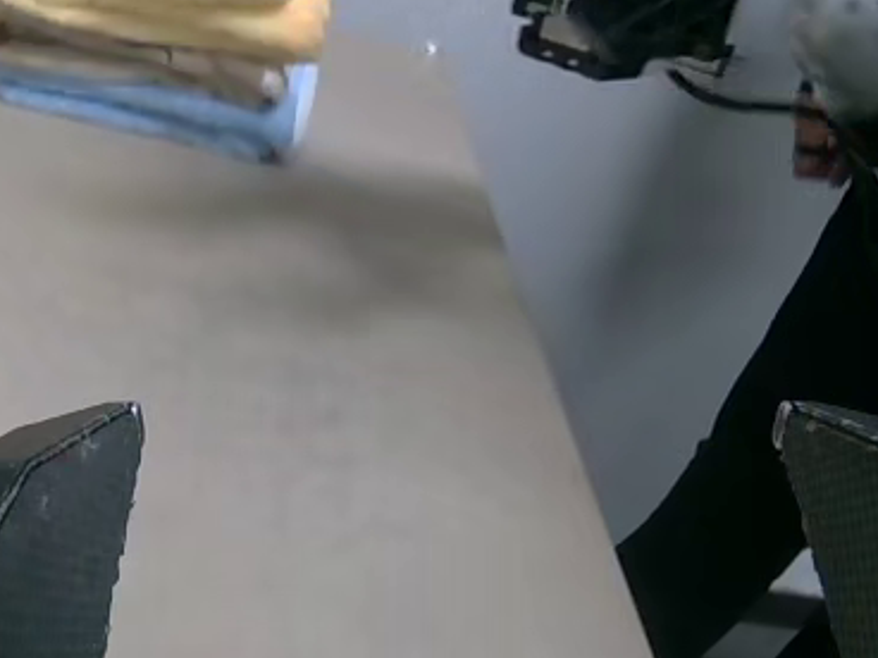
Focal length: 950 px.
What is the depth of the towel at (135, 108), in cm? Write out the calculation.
True span: about 14.7 cm
Edge pixels: (23, 105), (309, 114)
Apparent span = sqrt((309 - 23)^2 + (114 - 105)^2) = 286 px
Depth = focal length * true span / apparent span = 950 * 14.7 / 286 = 48.8 cm
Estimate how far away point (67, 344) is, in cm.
32.3
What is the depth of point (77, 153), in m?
0.458
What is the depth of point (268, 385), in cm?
33.6
